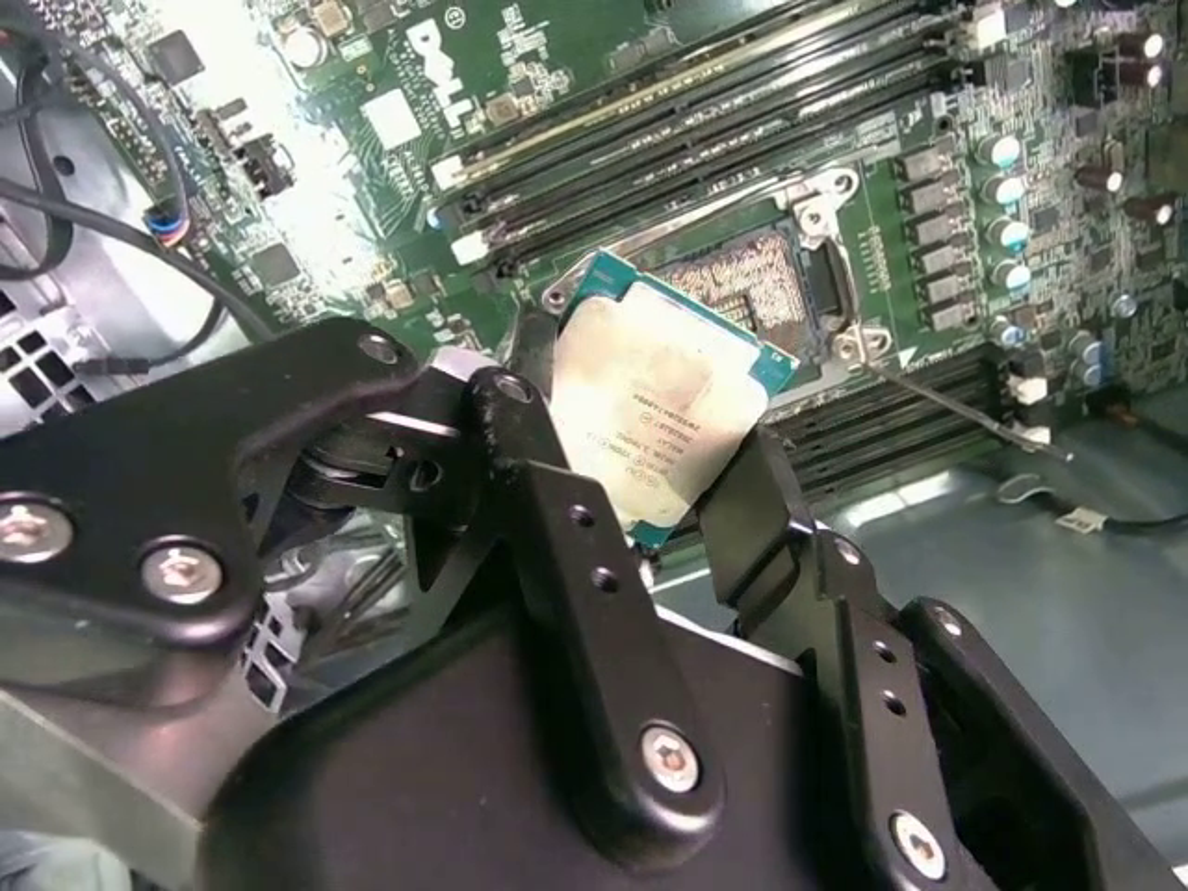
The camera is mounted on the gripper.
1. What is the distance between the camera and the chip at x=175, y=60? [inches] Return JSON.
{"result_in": 7.7}
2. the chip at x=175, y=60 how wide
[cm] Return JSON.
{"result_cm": 1.3}
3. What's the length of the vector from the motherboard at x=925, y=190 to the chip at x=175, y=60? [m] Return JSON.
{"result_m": 0.216}
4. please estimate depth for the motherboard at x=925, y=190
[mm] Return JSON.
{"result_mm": 220}
